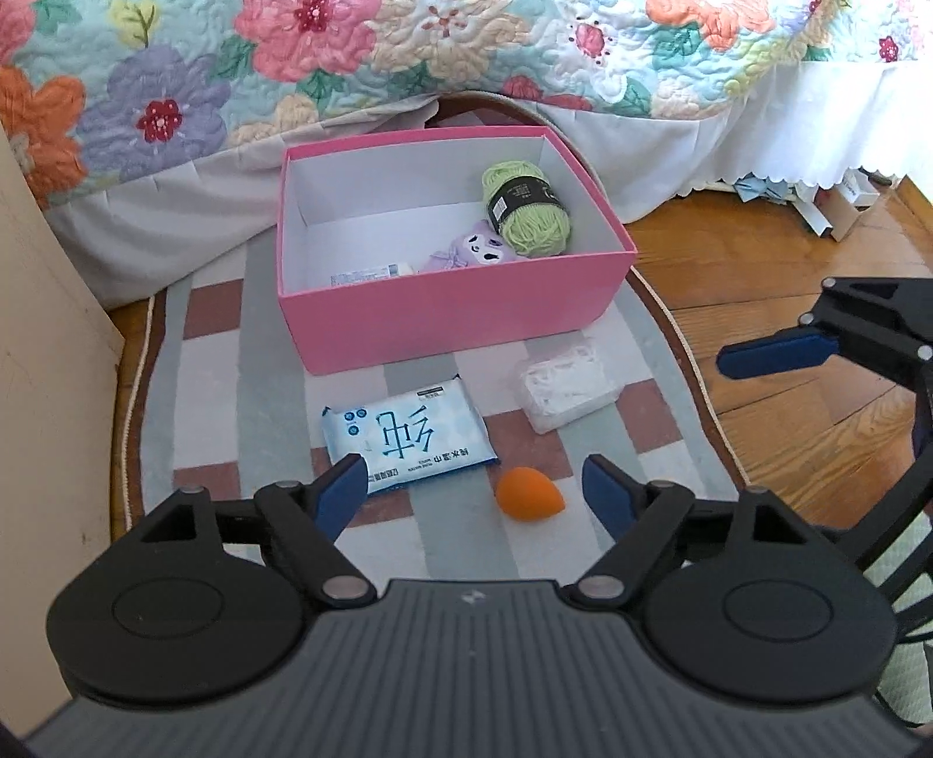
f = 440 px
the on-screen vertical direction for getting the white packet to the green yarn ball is up
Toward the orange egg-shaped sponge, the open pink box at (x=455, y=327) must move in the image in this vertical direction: down.
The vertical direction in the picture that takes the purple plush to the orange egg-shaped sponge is down.
